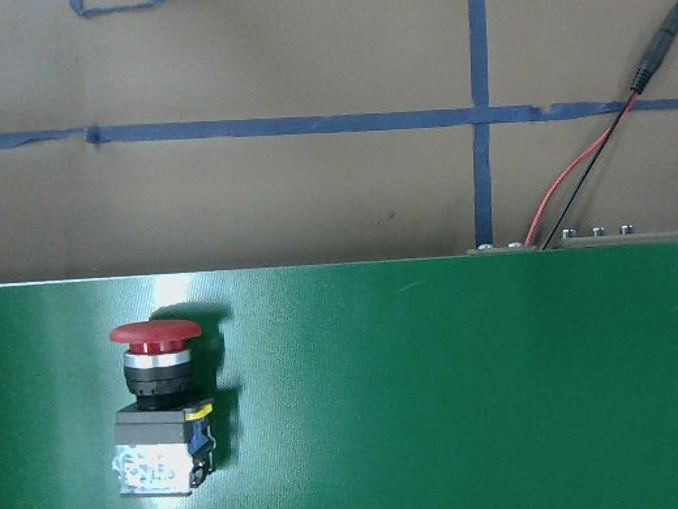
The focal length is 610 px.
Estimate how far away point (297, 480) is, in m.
0.300
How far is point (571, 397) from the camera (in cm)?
29.5
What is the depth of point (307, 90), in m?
0.364
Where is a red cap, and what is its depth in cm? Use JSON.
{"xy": [158, 336], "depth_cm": 28.3}
